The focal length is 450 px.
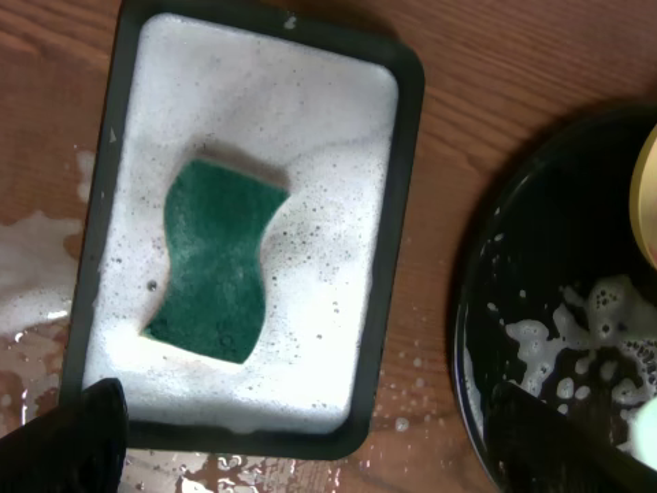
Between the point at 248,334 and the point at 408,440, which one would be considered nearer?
the point at 248,334

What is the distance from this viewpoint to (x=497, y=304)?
0.344 m

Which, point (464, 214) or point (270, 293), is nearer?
point (270, 293)

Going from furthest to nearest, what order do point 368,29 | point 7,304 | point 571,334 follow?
1. point 571,334
2. point 368,29
3. point 7,304

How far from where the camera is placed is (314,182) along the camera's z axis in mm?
298

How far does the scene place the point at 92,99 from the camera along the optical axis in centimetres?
27.6

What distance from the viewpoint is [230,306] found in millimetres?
269

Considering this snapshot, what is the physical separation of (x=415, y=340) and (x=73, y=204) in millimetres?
254

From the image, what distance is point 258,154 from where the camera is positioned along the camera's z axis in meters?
0.291

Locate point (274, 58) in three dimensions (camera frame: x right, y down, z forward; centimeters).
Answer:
(-3.6, -12.4, 29.1)

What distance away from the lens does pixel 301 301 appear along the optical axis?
0.296 meters

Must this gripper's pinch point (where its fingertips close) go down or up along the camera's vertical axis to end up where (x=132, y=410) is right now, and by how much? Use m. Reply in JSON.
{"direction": "down", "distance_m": 0.068}

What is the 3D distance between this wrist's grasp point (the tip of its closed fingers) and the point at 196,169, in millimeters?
205

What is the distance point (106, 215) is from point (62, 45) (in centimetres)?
11.2

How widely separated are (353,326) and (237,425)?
0.326 ft

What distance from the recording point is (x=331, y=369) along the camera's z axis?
30.0 centimetres

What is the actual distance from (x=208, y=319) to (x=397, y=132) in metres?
0.177

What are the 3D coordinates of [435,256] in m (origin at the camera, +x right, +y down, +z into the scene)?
(0.080, 0.008, 0.338)

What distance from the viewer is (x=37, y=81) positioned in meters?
0.267

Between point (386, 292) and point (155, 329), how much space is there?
0.151 metres

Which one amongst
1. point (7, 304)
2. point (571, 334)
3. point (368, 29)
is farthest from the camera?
point (571, 334)

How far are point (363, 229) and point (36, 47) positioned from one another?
23.8cm

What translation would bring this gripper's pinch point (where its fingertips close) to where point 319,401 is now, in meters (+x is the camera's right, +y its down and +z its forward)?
(-0.001, 0.071, 0.203)

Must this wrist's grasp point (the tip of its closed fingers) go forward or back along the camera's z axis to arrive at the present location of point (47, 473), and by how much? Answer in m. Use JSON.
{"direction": "back", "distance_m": 0.029}

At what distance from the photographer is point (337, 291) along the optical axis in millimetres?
301

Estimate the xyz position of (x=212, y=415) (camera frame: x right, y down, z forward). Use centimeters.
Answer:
(-7.5, 10.9, 28.2)

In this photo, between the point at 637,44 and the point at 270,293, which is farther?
the point at 637,44
